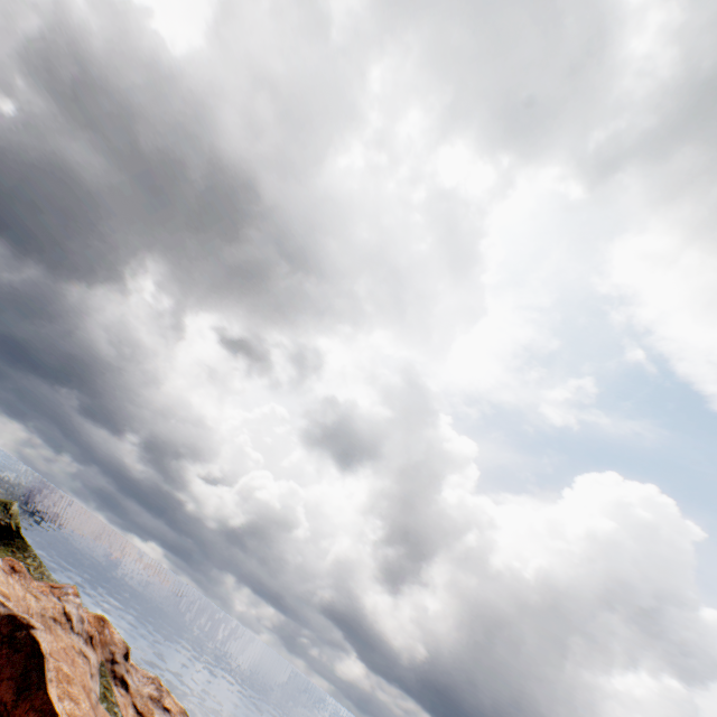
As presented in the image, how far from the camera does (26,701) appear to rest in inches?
876

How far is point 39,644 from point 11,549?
2277 centimetres

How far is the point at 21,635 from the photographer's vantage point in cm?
2389

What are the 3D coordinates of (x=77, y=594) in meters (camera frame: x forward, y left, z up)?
(36.25, 28.38, -23.85)

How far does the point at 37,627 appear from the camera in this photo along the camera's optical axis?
81.4 feet

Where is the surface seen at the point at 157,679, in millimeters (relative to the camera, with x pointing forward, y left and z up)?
(41344, 23191, -37016)

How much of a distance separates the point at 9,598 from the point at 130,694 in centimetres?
2010

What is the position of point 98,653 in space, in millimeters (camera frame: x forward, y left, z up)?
(35625, 25884, -29335)

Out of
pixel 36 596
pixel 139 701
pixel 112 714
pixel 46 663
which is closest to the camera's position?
pixel 46 663

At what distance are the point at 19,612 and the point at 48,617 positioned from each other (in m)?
7.51

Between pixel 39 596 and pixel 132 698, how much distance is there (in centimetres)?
1604

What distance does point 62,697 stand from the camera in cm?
2486

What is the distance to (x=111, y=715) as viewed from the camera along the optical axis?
3309cm

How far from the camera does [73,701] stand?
25469 mm

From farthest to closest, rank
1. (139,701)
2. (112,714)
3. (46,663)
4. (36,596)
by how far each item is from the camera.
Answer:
(139,701) > (112,714) > (36,596) > (46,663)

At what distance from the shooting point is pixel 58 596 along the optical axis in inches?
1328

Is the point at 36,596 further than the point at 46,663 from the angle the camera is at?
Yes

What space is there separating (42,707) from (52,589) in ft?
48.9

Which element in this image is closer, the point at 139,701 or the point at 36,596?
the point at 36,596

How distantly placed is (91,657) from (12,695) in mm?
13743

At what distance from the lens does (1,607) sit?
24688 mm

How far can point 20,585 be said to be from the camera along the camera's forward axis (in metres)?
30.5

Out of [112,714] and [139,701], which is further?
[139,701]
